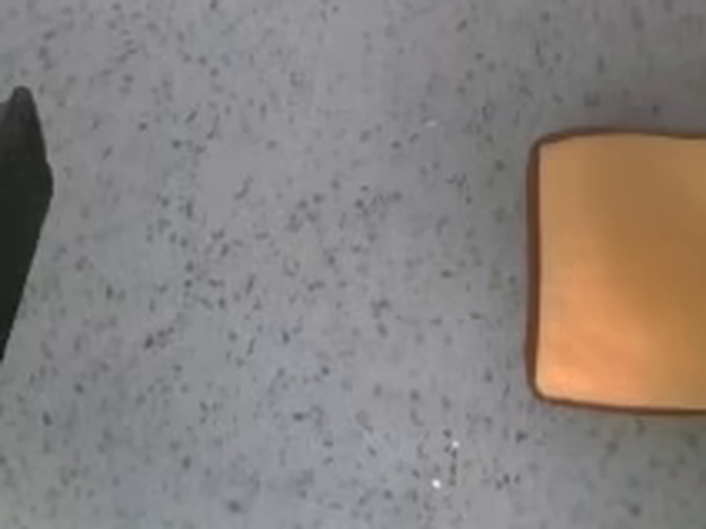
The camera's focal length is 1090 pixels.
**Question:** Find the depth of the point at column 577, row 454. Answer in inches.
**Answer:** 13.3 inches

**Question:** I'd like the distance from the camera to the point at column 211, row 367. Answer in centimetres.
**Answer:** 35.6 centimetres

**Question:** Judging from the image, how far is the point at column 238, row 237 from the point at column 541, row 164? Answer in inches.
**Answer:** 4.0 inches

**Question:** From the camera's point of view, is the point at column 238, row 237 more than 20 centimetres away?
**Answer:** yes

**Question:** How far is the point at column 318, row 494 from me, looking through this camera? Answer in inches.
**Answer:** 13.6 inches

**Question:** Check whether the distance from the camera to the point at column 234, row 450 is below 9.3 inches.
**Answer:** no

